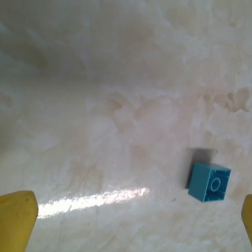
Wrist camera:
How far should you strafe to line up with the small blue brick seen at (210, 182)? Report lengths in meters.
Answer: right 0.065
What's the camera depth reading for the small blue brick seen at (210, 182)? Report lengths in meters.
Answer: 0.190
